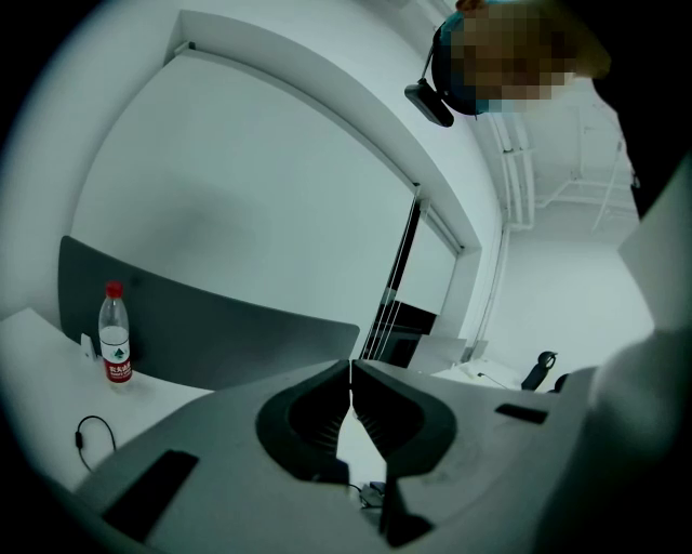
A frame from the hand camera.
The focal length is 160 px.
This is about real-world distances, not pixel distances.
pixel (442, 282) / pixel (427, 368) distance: 70.9 cm.
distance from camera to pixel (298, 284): 53.2 cm.
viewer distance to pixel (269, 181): 42.6 cm.
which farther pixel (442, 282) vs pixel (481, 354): Pixel (481, 354).
